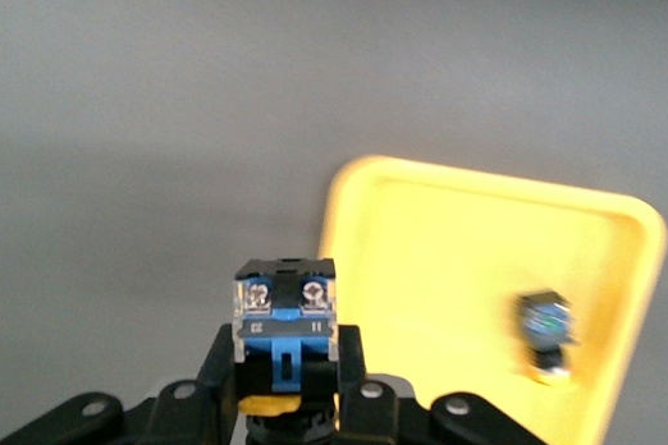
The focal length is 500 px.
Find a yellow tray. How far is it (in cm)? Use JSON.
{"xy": [438, 247], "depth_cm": 42.7}
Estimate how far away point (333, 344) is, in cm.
13.5
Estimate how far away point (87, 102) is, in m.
0.420
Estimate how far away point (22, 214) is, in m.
0.446
